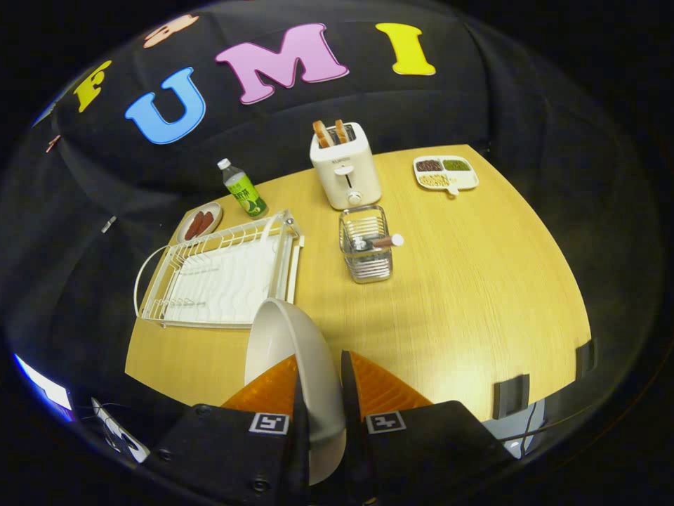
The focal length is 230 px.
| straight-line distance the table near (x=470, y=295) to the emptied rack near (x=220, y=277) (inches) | 20 |
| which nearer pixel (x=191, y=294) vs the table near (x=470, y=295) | table near (x=470, y=295) |
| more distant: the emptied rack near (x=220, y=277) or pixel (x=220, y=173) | pixel (x=220, y=173) |
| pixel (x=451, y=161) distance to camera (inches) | 20 |
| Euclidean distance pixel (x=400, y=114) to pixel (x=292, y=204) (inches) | 20 |
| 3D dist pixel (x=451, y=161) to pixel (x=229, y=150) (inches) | 27 |
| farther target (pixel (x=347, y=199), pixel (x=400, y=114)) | pixel (x=400, y=114) |
